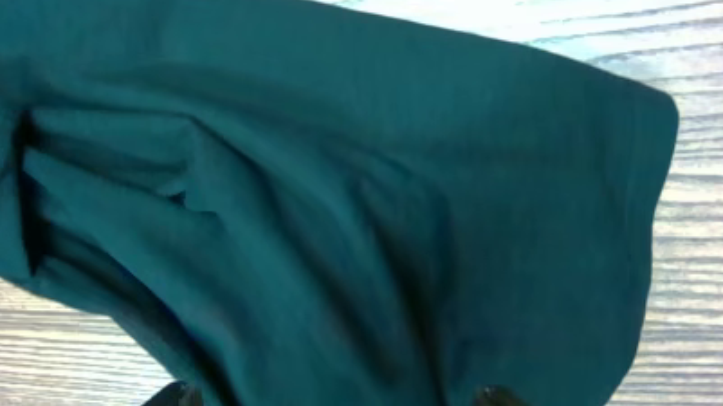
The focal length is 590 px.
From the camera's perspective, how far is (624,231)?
0.865ft

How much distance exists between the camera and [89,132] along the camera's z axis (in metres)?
0.283

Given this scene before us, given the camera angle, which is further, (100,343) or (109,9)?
(100,343)

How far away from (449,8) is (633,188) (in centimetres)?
11.5

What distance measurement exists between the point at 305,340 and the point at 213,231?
0.068m

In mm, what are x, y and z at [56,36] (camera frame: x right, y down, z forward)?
(-151, -82, 280)

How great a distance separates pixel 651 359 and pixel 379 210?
0.463 ft

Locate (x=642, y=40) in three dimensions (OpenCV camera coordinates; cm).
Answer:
(12.3, -7.1, 26.0)

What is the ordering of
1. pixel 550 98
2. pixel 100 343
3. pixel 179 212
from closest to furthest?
pixel 550 98 < pixel 179 212 < pixel 100 343

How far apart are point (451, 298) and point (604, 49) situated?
13.0cm

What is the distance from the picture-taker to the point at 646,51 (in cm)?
26.0

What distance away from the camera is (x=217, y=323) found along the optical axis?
0.273 metres

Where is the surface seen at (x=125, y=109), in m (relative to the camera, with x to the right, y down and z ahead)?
(-0.116, -0.046, 0.281)

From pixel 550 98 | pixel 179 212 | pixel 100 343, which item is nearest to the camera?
pixel 550 98

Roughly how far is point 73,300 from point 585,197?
0.251 meters

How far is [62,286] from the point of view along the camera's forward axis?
11.26 inches

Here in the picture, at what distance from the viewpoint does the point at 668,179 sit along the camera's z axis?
0.264 metres

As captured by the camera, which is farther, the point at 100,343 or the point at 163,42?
the point at 100,343

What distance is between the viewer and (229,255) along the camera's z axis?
10.92 inches

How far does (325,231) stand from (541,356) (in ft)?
0.371

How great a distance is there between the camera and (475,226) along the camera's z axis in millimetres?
269

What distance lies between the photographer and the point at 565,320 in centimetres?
26.6
